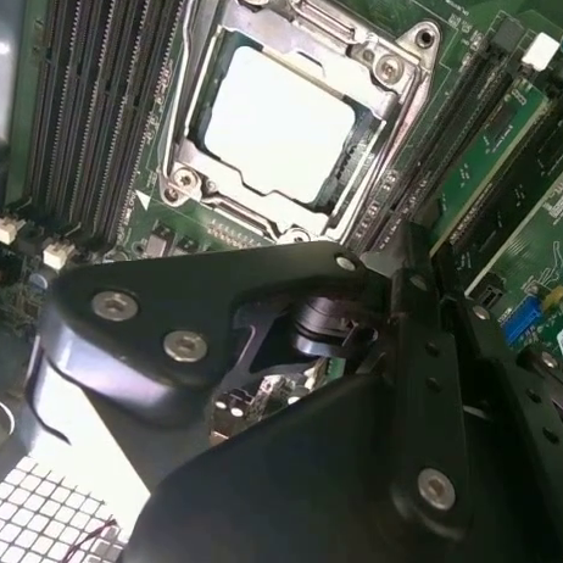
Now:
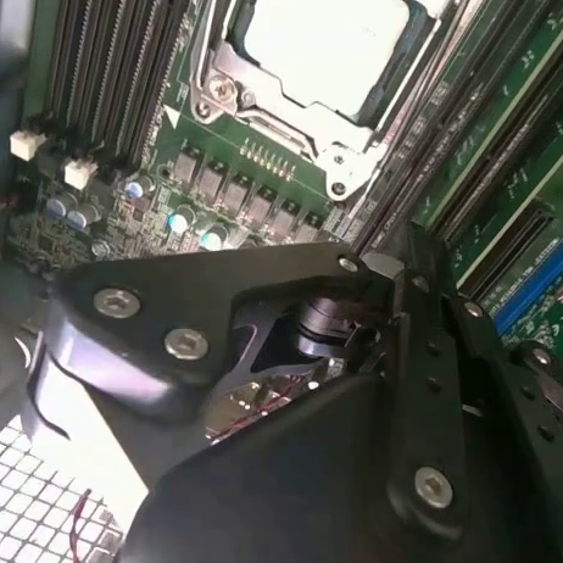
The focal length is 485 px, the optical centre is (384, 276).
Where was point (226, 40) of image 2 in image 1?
[187, 138]
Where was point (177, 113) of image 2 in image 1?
[148, 197]
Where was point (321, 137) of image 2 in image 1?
[281, 220]
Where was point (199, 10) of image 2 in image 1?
[163, 108]
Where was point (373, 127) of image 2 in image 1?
[329, 212]
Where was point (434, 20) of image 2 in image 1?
[379, 120]
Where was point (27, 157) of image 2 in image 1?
[8, 241]
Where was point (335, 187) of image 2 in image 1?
hidden
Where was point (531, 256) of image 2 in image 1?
hidden
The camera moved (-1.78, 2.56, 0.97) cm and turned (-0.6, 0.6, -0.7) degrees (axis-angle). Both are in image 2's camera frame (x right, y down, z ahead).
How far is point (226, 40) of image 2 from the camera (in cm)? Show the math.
Same point in image 1: (187, 138)
Lens distortion: small
Corrected for the turn = (187, 138) rotated by (0.6, -0.6, 0.7) degrees = (182, 129)
Parallax in y = 129 - 40 = 89 px
Pixels from centre = 129 - 276 = -147 px
Depth = (focal length * move down - pixels from centre * move ahead) / parallax = (485 * 2.56 - (-147) * 0.97) / 89 = (1241.6 - (-142.59)) / 89 = 1384.19 / 89 = 15.6 cm
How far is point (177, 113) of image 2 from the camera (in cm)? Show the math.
Same point in image 1: (148, 197)
Lens distortion: small
Corrected for the turn = (148, 197) rotated by (0.6, -0.6, 0.7) degrees = (142, 188)
Parallax in y = 188 - 113 = 75 px
Pixels from centre = 188 - 276 = -88 px
Depth = (focal length * move down - pixels from centre * move ahead) / parallax = (485 * 2.56 - (-88) * 0.97) / 75 = (1241.6 - (-85.36)) / 75 = 1326.96 / 75 = 17.7 cm
